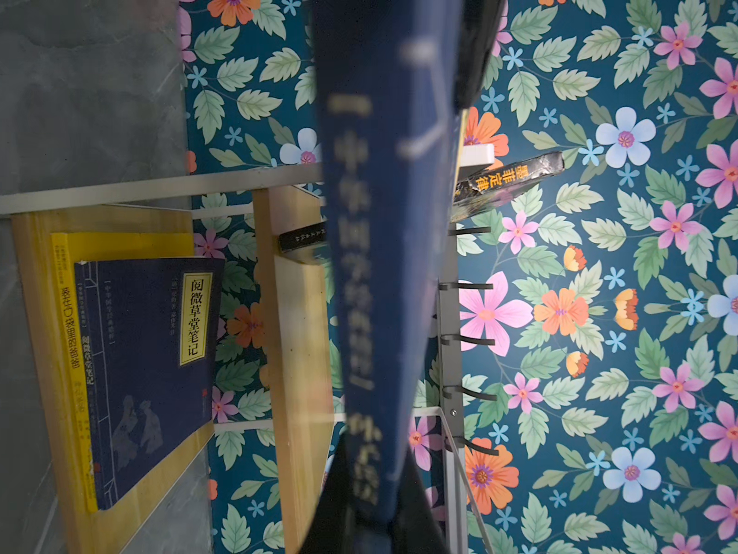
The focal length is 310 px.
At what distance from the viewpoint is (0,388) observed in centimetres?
22.7

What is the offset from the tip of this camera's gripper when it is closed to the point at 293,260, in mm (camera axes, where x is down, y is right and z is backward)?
(-61, -60, -158)

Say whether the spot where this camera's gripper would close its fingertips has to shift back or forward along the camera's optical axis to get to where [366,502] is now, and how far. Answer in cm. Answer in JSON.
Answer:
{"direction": "back", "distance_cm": 3.5}

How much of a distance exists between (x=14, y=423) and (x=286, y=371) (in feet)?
0.675

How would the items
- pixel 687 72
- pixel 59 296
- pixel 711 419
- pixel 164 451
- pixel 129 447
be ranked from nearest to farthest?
pixel 59 296, pixel 129 447, pixel 164 451, pixel 687 72, pixel 711 419

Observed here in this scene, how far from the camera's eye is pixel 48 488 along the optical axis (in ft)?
0.852

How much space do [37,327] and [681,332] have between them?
2.582ft

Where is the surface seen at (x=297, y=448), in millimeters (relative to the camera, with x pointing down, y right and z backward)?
(128, -56, -253)

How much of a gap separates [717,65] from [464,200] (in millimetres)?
597

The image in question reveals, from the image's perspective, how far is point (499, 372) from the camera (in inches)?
20.35

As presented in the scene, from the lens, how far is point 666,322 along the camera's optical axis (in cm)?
50.0

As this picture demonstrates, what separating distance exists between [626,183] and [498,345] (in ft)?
1.024

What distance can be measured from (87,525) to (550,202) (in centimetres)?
63.5

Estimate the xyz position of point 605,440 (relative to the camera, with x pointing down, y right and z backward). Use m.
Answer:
(0.250, 0.386, -0.517)

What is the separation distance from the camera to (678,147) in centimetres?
48.1

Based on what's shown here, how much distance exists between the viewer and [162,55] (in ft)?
1.354

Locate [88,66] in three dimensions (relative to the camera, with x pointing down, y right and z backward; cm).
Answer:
(-19.5, -27.8, -30.2)

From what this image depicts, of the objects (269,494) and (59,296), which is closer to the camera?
(59,296)

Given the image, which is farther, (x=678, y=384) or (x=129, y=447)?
(x=678, y=384)

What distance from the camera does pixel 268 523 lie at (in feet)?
1.759

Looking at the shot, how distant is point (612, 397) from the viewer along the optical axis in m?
0.512

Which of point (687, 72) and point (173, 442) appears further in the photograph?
point (687, 72)

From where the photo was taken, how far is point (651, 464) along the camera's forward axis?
0.518 meters

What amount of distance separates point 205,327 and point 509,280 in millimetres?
440

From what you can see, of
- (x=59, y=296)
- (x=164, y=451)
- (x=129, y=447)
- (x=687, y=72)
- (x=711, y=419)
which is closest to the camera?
(x=59, y=296)

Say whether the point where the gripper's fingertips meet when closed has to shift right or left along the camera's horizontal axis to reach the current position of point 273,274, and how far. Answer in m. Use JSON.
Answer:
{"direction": "left", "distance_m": 0.064}

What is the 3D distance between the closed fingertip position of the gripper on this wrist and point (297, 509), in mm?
201
